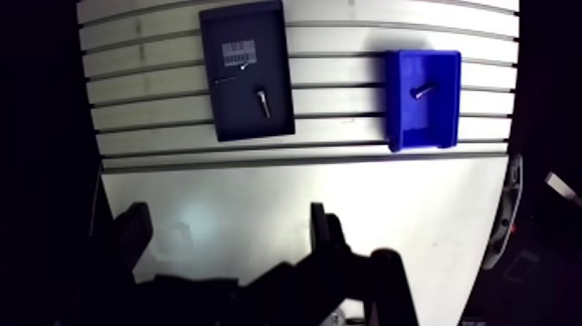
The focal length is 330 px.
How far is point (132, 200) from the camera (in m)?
0.583
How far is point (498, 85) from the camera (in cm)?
50.9
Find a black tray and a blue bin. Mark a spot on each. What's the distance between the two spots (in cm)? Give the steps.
Black tray: at (243, 29), depth ≈ 47.4 cm
Blue bin: at (423, 70), depth ≈ 50.1 cm
Gap across the image ≈ 29.7 cm
Depth gap = 50.1 − 47.4 = 2.7 cm
Distance = √(gap across the image² + depth gap²) = √(29.7² + 2.7²) = 29.8 cm
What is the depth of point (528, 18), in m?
1.259
